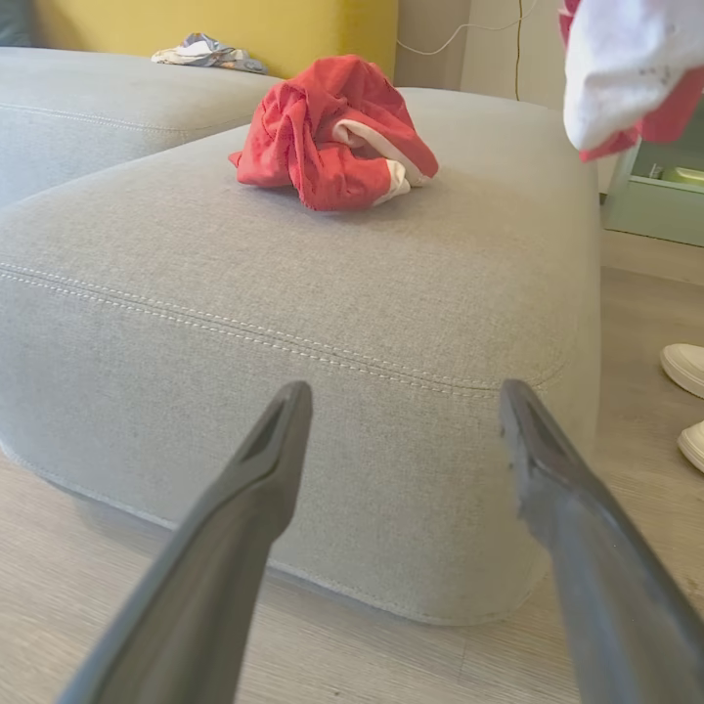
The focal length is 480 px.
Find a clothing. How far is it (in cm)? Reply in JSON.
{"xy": [332, 143], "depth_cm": 37.9}
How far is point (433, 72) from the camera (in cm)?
130.1
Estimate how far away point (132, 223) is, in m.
0.37
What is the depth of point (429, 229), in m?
0.40
